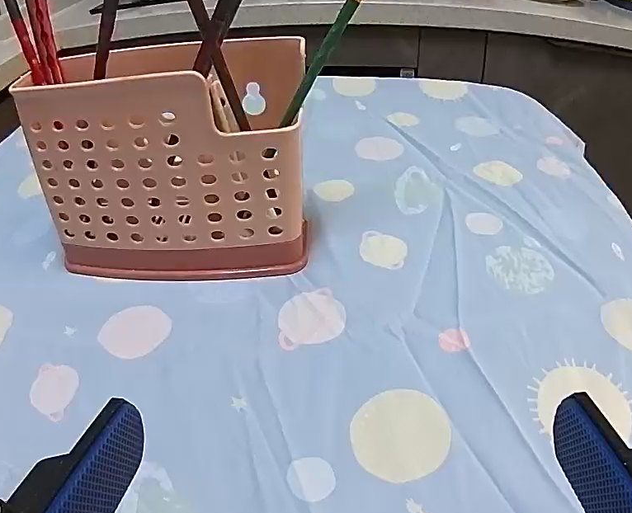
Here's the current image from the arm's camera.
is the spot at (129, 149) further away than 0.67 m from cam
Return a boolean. false
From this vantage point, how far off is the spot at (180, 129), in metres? 0.279 m
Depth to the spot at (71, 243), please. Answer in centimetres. 34.1 cm
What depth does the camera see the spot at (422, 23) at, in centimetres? 78.7 cm
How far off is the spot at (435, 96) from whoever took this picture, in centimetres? 58.0 cm
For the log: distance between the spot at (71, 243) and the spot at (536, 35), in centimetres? 80.1 cm
